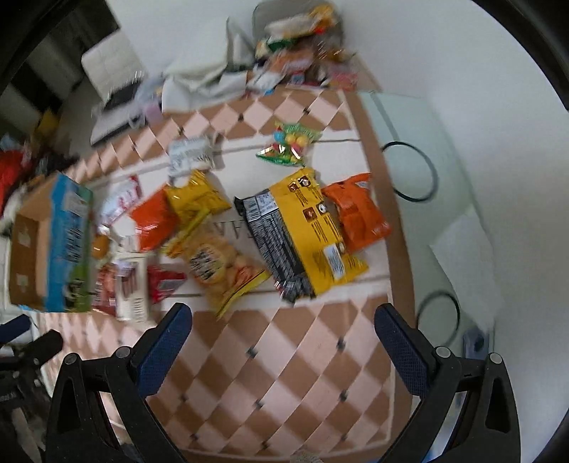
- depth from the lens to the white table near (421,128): 46 centimetres
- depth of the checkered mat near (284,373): 35 centimetres
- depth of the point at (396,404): 32 centimetres
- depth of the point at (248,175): 43 centimetres
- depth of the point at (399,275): 38 centimetres
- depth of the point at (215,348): 36 centimetres
